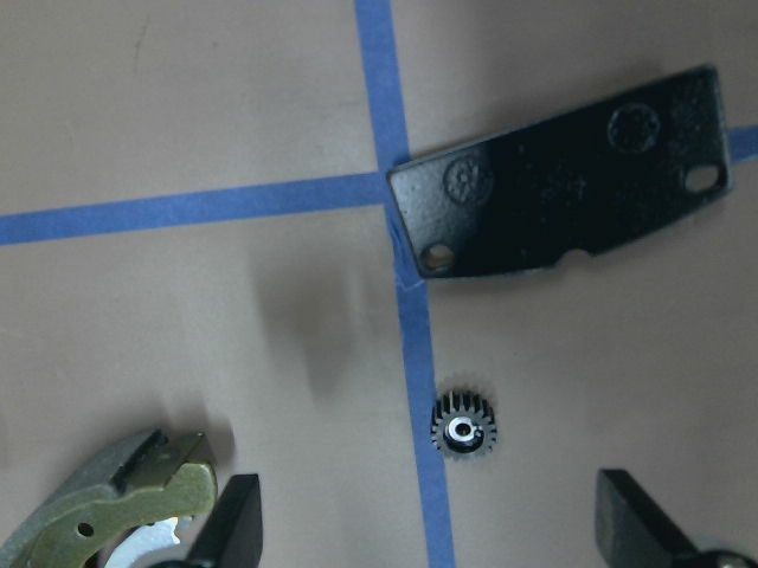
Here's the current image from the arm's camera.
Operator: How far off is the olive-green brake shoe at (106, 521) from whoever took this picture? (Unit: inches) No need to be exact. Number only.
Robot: 7
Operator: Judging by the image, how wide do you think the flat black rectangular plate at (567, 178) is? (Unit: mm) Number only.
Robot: 40
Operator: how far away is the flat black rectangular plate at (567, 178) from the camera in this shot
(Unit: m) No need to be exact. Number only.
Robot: 0.15
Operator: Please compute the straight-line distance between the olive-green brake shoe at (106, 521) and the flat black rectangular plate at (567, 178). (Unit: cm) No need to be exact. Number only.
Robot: 18
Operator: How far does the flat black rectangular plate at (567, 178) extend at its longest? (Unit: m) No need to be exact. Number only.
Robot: 0.09
